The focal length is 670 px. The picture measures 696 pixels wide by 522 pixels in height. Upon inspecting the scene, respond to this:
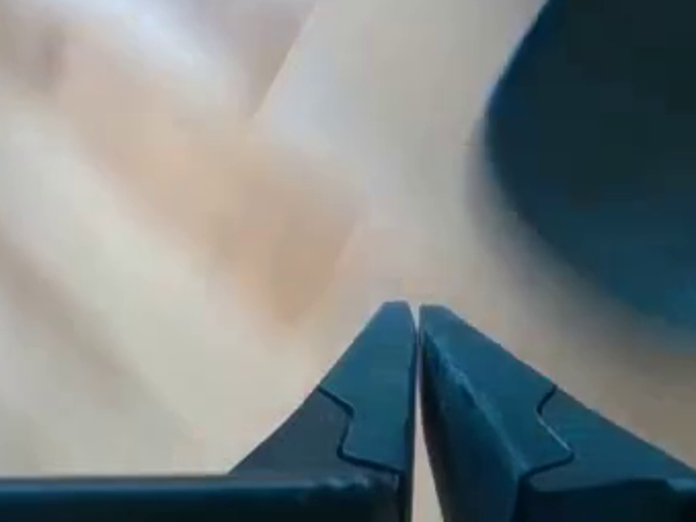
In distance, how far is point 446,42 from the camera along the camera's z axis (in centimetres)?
16.4

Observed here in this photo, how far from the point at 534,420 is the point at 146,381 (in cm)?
16.8

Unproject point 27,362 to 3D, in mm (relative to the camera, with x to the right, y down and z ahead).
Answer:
(-115, 36, 247)

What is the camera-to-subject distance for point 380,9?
17.4cm

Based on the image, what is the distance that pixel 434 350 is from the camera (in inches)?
3.49

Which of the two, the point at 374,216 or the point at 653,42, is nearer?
the point at 653,42

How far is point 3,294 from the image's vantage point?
256 mm

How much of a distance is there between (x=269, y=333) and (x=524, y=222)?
0.078 meters

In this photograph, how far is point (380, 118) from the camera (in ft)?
0.569

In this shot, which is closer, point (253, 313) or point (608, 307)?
point (608, 307)

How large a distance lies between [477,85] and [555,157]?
3.7 cm

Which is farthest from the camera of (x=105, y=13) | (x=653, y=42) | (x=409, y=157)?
(x=105, y=13)

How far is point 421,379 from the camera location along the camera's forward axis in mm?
92

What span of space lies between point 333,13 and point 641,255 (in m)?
0.107

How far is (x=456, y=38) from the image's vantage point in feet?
0.534

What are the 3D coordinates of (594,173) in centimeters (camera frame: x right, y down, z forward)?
(4.8, -1.7, 12.8)

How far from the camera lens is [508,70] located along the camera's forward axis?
15.1 centimetres

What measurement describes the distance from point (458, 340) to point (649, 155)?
6.0cm

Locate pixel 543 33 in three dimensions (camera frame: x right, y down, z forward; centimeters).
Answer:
(4.0, -4.7, 13.4)

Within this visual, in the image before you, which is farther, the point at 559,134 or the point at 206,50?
the point at 206,50

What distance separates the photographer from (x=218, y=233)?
0.659 feet

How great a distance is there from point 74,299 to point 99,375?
2.9 centimetres

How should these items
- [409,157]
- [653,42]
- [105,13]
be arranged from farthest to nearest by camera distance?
[105,13]
[409,157]
[653,42]
